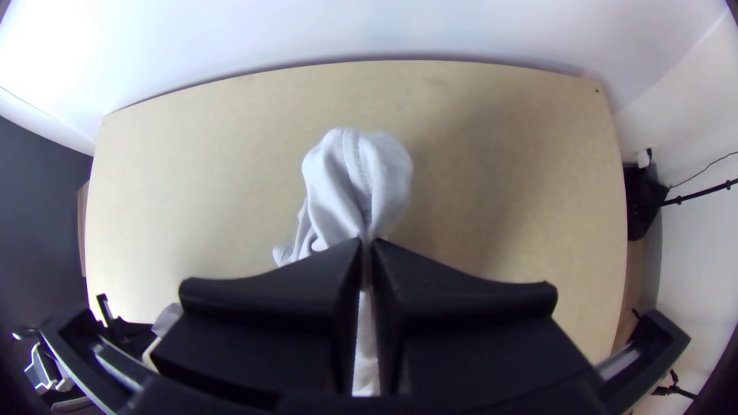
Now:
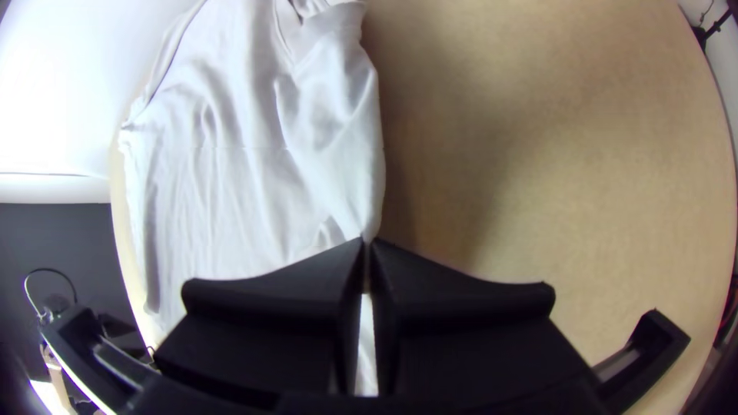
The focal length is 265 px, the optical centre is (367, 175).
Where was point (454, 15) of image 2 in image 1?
[512, 263]
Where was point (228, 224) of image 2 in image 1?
hidden
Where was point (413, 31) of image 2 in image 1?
[490, 265]
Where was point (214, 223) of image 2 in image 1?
hidden
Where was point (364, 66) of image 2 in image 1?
hidden
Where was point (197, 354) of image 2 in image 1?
on the gripper
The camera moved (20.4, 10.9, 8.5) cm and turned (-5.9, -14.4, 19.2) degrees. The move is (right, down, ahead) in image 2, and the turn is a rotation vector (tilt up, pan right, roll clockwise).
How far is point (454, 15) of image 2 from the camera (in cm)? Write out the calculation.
Match in image 1: (512, 263)
Lens distortion: too large to triangulate
Estimated depth ~ 14.1 cm
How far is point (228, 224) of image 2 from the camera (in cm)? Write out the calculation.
Match in image 1: hidden, so can't triangulate
Estimated depth ~ 22.2 cm
